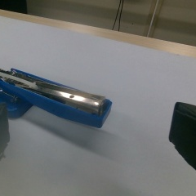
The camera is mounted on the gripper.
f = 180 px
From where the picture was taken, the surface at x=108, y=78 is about 23.5 cm away.
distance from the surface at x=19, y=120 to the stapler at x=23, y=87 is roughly 3.4 cm
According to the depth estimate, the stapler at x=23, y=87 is 15.7 cm from the camera.
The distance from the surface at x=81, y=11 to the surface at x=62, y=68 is 128.9 cm.
